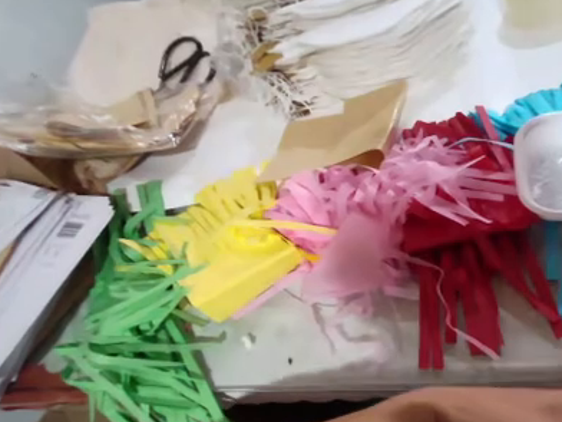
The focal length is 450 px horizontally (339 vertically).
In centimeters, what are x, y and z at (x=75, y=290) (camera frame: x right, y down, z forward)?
(-26.8, 14.9, 66.3)

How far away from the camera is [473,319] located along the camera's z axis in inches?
13.71

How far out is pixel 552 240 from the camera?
0.365 metres

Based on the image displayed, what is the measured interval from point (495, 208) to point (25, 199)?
0.580 meters

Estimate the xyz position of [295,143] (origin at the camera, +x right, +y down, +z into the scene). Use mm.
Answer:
(27, -114, 644)

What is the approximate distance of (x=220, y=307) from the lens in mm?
453

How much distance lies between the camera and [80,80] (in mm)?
954

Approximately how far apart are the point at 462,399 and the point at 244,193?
426 millimetres

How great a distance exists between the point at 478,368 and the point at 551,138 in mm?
273

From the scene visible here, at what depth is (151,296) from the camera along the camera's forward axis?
0.492m

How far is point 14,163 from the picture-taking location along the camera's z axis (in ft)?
2.250

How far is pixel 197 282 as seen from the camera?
0.464 m

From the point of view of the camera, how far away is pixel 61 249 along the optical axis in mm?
617

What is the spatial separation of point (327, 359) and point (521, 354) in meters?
0.178

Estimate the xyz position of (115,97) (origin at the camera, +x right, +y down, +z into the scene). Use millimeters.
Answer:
(-274, -249, 929)

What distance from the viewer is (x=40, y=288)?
1.930ft
